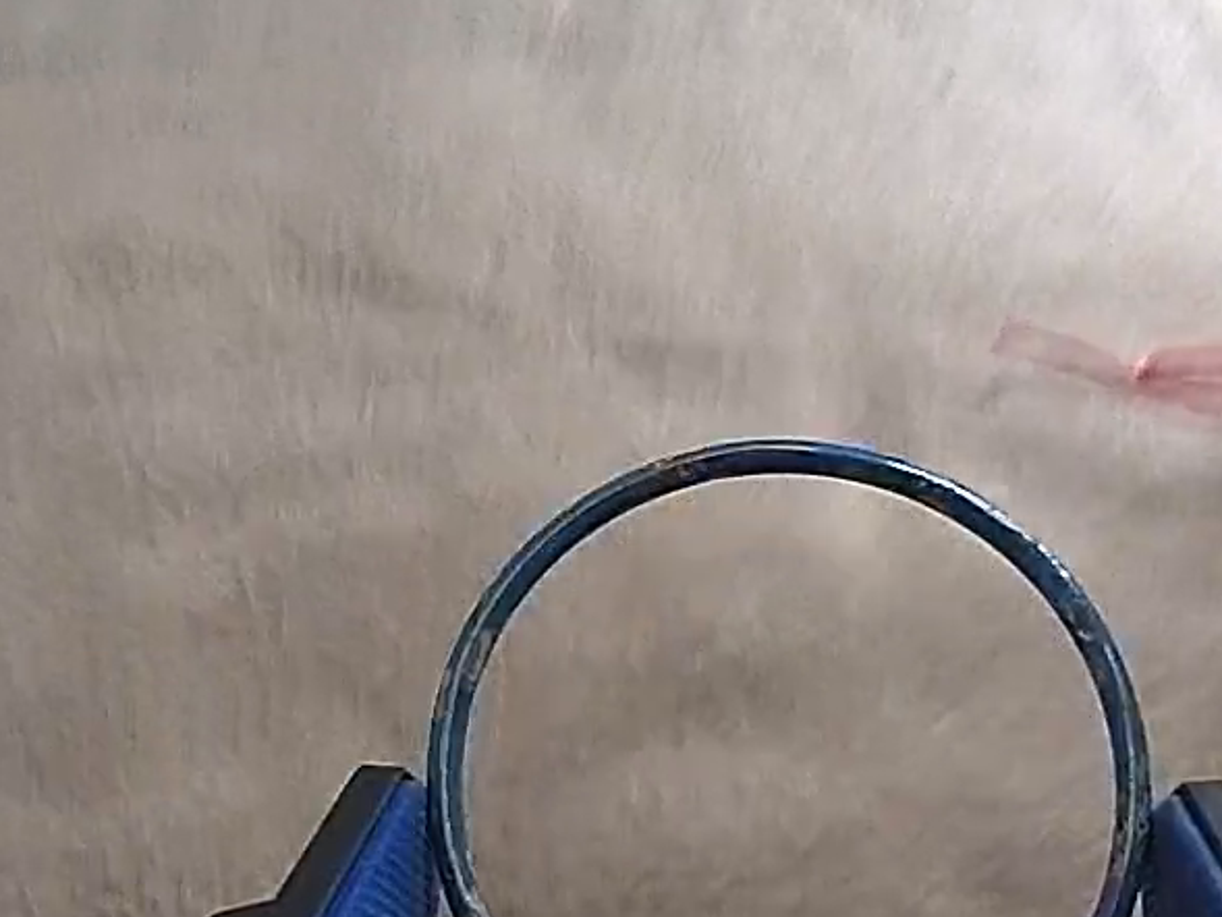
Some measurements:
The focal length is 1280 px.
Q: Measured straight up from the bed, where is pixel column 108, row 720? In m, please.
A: It's 0.000 metres up.
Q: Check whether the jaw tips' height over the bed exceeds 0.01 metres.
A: yes
